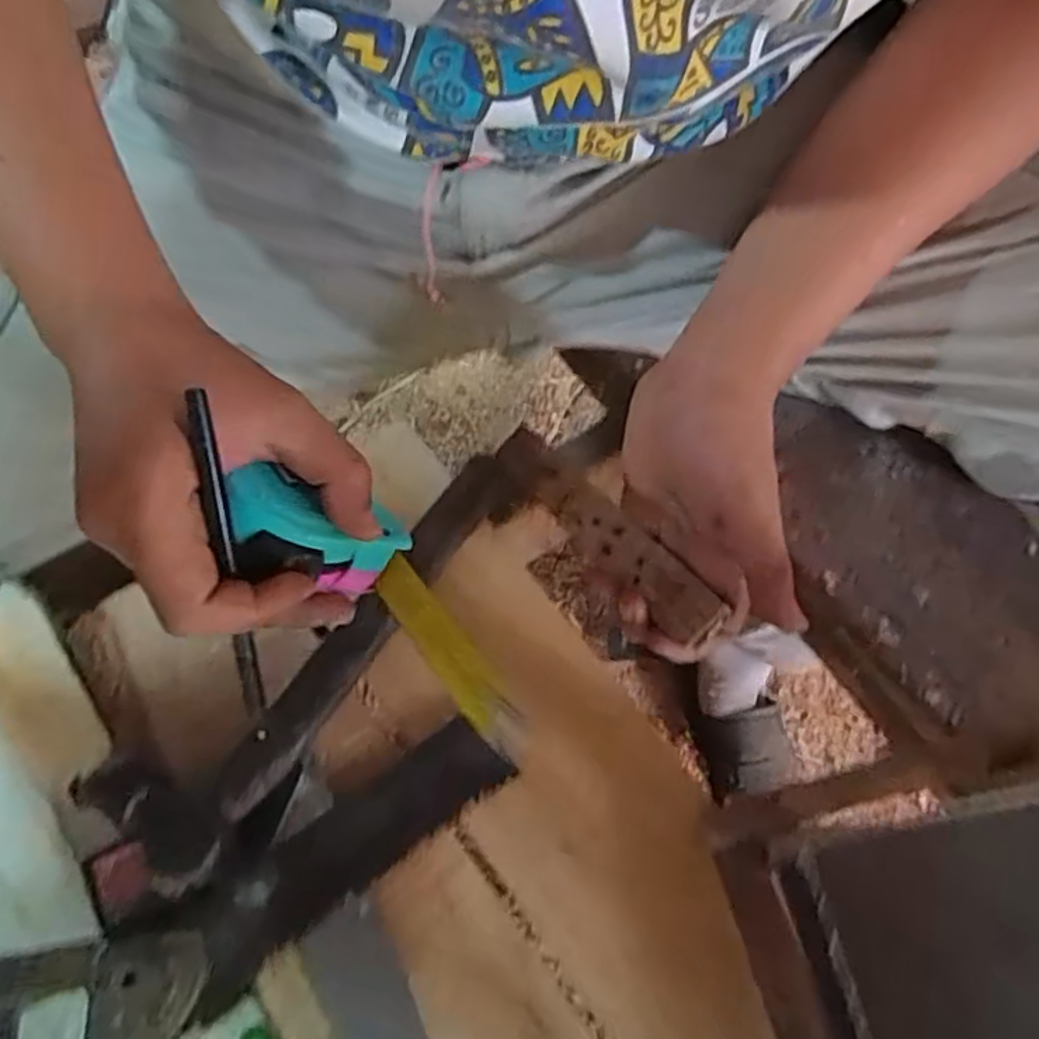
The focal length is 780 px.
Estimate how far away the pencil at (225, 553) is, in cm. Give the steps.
Edges: (192, 389), (255, 716)
True size across the view ≈ 12.3 cm
Size in the image = √((255 − 192)² + (716 − 389)²) = 333 px
Depth = focal length × true size / size in the image = 780 × 12.3 / 333 = 28.8 cm
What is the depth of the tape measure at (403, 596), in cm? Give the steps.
Edges: (229, 511), (519, 713)
True size across the view ≈ 14.7 cm
Size in the image = √((519 − 229)² + (713 − 511)²) = 353 px
Depth = focal length × true size / size in the image = 780 × 14.7 / 353 = 32.5 cm
